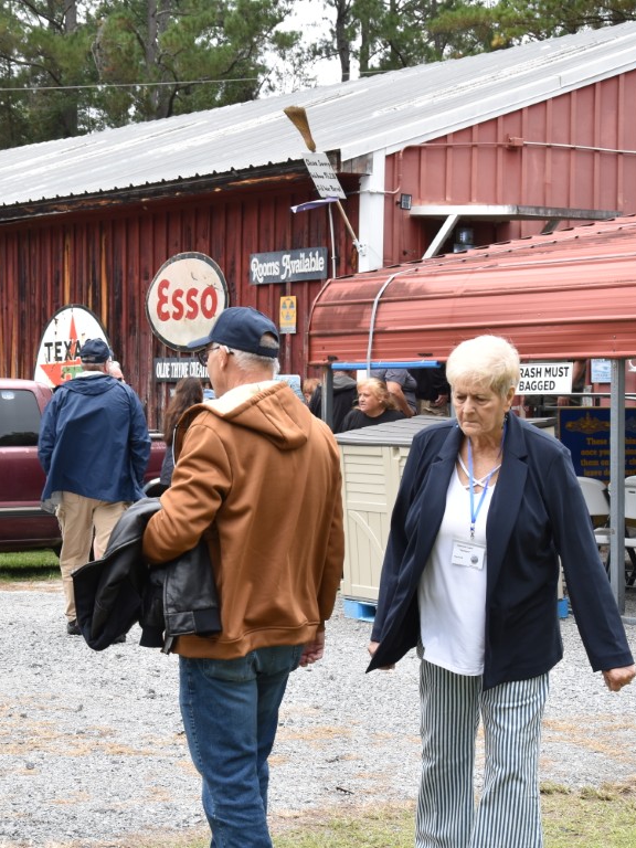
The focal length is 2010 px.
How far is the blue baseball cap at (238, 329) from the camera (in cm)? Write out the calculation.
Edges: (187, 346), (278, 355)
True size ≈ 27.2 cm
Apparent size = √((278 − 187)² + (355 − 346)²) = 91 px
Depth = focal length × true size / apparent size = 2010 × 27.2 / 91 = 600.8 cm
